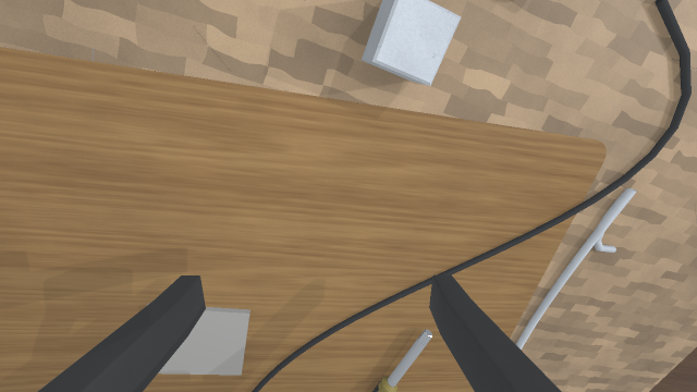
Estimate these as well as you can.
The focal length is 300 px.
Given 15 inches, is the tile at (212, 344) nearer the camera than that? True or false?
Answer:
true
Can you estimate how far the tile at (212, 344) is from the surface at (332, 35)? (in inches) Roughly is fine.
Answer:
9 inches
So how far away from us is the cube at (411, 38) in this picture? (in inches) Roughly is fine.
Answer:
5 inches
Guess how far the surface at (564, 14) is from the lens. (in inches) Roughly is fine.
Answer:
6 inches
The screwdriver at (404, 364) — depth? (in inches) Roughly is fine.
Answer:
10 inches
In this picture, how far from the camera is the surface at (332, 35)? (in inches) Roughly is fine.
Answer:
6 inches
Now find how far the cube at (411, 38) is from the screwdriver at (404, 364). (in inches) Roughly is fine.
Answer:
10 inches
